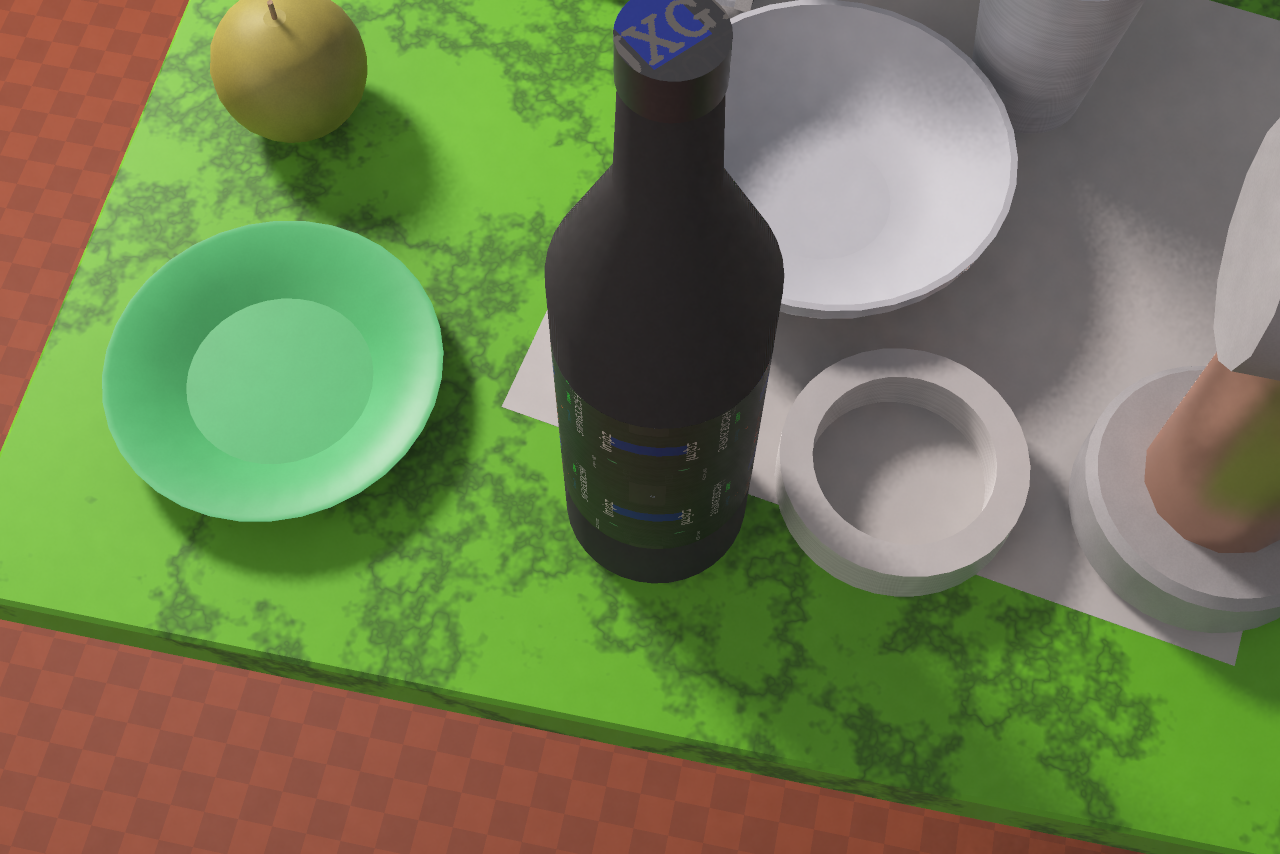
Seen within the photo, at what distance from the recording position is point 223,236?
2.283 ft

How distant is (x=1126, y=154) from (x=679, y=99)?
41.5cm

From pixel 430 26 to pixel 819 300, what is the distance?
0.245 metres

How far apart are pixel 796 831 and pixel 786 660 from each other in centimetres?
88.0

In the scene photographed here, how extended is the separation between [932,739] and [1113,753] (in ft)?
0.234

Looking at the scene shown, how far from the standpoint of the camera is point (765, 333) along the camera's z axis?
1.597ft

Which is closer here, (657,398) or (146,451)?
(657,398)

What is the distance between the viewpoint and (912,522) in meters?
0.658

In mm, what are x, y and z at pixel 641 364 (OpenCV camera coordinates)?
(0, -19, 475)

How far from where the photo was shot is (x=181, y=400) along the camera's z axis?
0.675 meters

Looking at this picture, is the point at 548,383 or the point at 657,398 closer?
the point at 657,398

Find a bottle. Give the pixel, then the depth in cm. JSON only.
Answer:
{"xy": [663, 311], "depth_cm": 46.1}

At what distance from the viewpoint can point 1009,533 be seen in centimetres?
63.9

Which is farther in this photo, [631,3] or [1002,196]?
[1002,196]

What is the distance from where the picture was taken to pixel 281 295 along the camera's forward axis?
2.292 feet

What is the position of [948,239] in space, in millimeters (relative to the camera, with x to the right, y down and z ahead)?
(138, -84, 700)

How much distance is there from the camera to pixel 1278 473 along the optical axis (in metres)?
0.549

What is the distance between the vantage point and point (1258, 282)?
476mm
